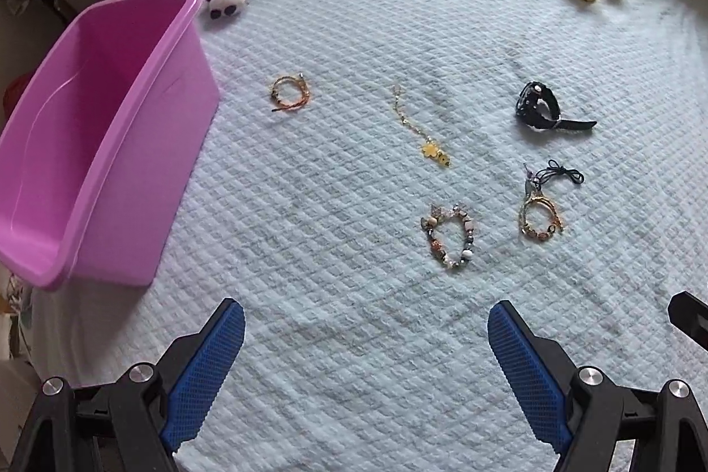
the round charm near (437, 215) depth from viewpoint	39.9 centimeters.
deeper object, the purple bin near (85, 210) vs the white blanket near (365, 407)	The white blanket.
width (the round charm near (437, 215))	5.4 centimeters.
